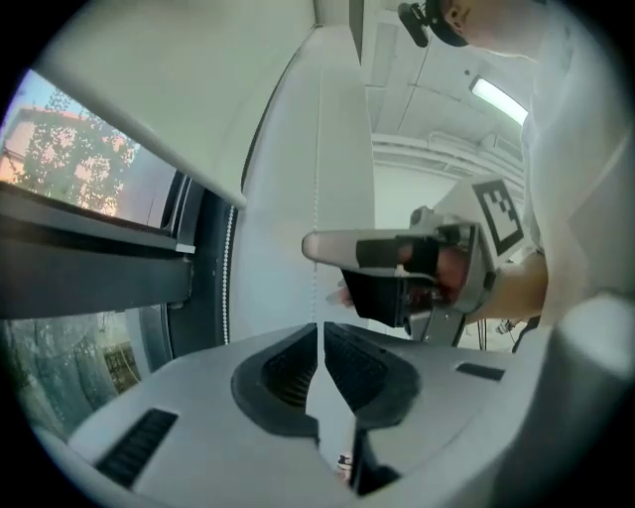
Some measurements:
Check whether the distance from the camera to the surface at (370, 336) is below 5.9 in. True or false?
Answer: True.
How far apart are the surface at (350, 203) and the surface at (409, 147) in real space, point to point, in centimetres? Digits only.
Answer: 191
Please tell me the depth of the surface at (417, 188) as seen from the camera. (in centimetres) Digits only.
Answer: 171
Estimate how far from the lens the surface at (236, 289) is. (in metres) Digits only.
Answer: 0.23
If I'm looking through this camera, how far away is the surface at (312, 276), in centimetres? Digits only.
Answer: 21
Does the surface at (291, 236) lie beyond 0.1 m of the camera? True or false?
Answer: True.
